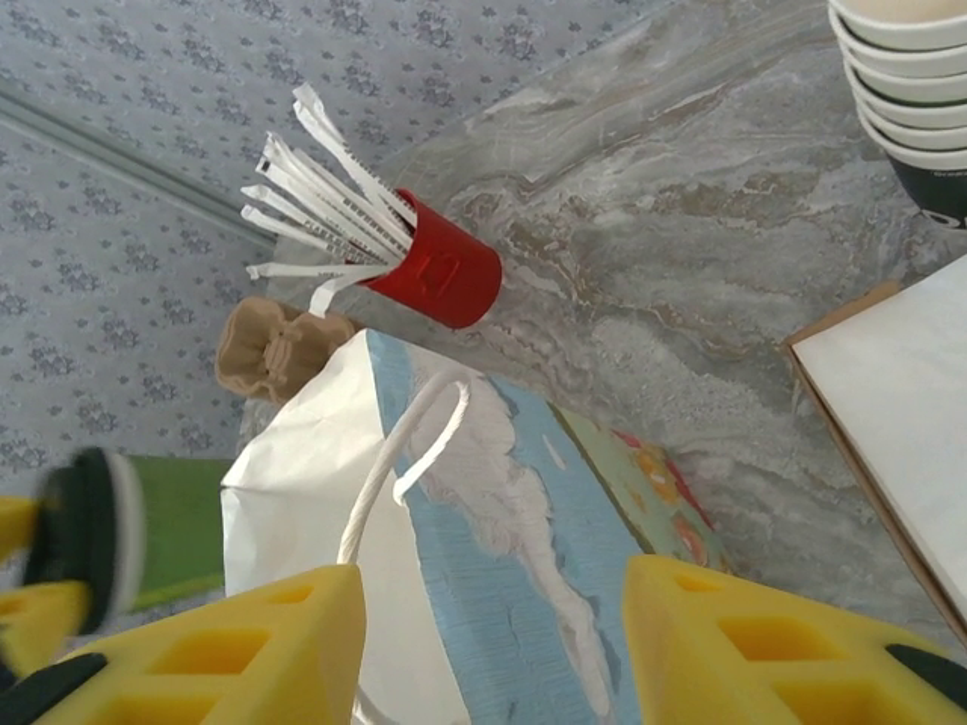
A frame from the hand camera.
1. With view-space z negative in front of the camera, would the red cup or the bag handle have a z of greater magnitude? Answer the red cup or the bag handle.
The red cup
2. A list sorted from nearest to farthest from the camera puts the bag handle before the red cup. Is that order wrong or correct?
Correct
